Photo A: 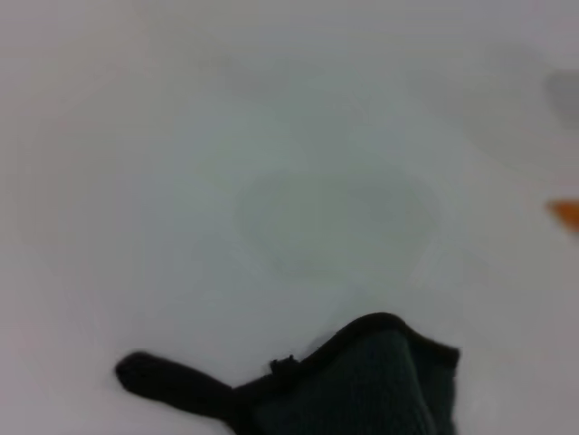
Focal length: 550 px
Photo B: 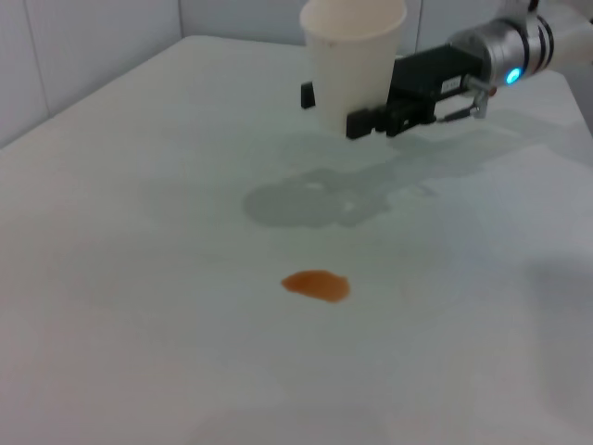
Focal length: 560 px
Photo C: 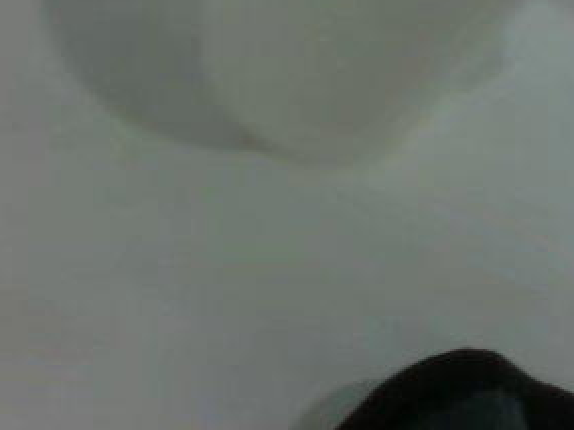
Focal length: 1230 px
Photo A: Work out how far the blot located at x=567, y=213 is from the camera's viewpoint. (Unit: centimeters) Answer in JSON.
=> {"answer_cm": 30.6}
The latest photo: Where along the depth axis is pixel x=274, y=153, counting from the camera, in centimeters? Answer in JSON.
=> {"answer_cm": 24.7}
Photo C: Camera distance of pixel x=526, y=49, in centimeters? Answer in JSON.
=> {"answer_cm": 27.4}
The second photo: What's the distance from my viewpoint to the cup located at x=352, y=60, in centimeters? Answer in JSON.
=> {"answer_cm": 36.7}
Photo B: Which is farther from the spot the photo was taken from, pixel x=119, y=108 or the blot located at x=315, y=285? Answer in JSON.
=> {"answer": "pixel x=119, y=108"}
